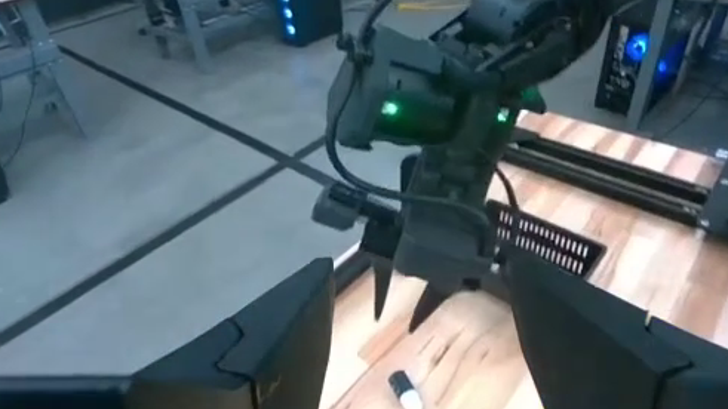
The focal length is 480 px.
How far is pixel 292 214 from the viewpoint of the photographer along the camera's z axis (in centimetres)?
216.8

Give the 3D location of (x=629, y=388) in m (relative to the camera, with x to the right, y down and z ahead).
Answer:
(0.036, 0.025, 0.064)

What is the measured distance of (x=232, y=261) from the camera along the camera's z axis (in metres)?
1.968

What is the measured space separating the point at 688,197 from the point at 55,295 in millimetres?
2114

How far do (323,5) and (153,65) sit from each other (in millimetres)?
1469

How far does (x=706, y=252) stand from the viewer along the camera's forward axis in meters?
0.583

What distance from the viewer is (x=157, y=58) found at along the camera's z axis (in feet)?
13.161

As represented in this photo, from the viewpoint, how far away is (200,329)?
1.705 meters

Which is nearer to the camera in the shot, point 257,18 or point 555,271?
point 555,271

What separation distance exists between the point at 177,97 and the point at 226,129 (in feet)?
2.333

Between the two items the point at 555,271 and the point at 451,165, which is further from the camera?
the point at 451,165

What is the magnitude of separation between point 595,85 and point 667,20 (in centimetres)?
105.6

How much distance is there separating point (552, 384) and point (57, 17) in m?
5.662

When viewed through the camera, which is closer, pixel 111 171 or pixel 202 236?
pixel 202 236

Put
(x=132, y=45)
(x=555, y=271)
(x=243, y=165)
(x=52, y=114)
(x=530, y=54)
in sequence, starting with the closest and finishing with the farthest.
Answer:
1. (x=555, y=271)
2. (x=530, y=54)
3. (x=243, y=165)
4. (x=52, y=114)
5. (x=132, y=45)

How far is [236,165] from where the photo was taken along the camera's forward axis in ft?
8.400

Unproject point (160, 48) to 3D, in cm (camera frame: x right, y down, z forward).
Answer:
(-176.3, -136.2, 419.3)

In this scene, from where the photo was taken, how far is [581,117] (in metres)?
2.442

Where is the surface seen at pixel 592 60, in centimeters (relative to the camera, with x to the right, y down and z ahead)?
(148.1, -93.8, 301.5)

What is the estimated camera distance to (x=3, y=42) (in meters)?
2.906

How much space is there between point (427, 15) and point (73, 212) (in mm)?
3234

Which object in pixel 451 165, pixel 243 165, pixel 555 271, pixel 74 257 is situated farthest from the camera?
pixel 243 165

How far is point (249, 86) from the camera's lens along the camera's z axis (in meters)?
3.368
